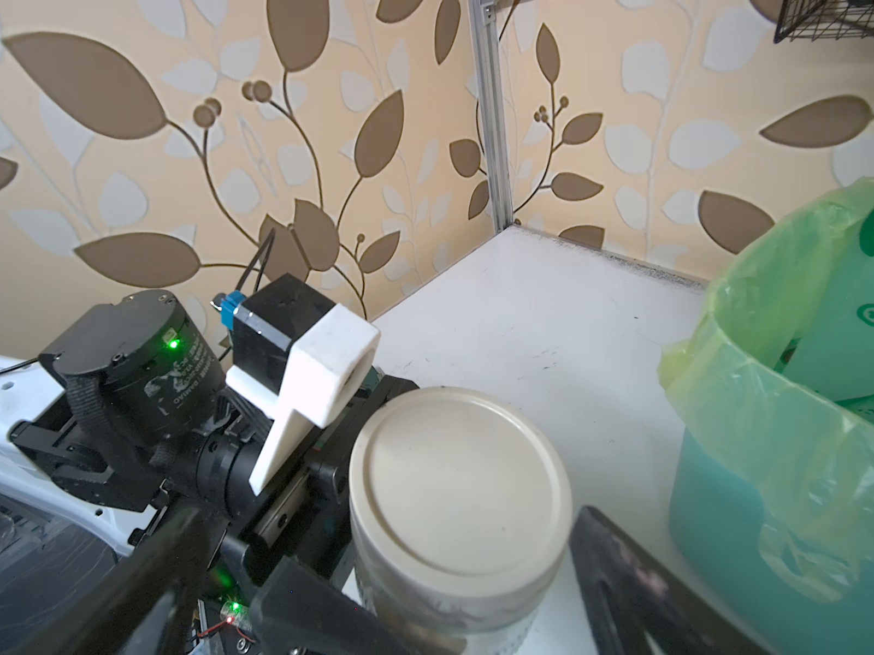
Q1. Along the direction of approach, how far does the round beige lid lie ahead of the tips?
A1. about 0.027 m

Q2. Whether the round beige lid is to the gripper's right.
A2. yes

